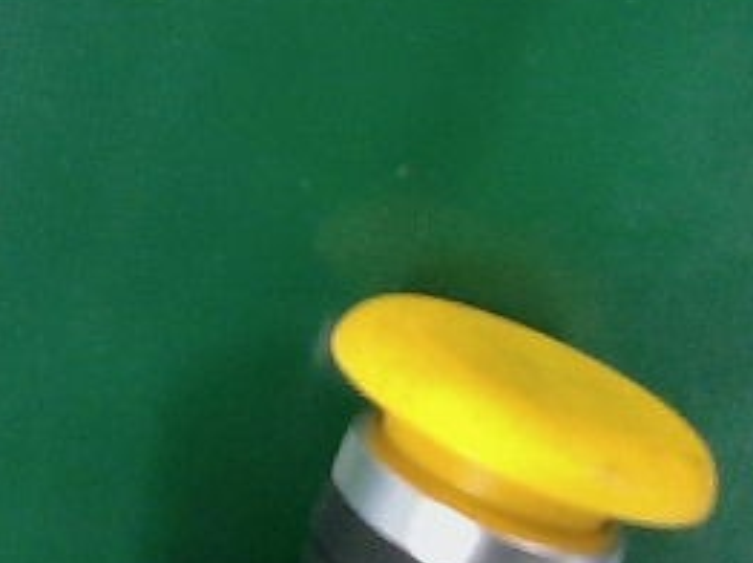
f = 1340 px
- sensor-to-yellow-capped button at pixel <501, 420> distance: 0.127 meters.
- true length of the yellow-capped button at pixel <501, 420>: 0.040 meters.
